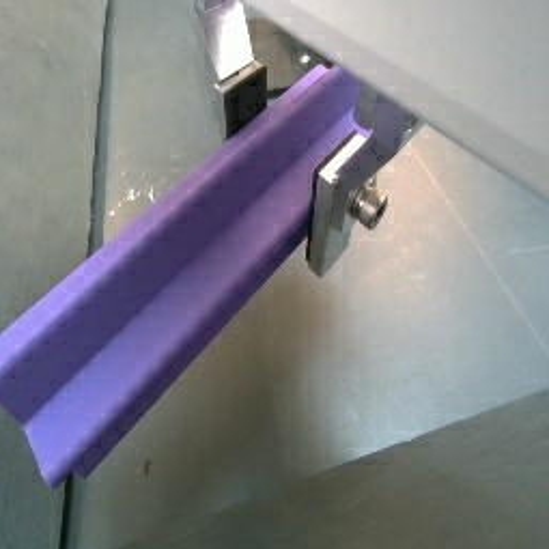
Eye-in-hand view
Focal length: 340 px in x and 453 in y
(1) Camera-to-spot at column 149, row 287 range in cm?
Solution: 11.5
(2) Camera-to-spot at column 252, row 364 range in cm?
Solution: 18.4
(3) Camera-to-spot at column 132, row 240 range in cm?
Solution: 11.1
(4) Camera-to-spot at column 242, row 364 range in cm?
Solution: 18.5
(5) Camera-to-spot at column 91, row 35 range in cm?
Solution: 34.0
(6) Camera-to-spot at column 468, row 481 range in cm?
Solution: 12.4
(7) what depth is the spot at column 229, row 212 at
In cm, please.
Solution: 13.0
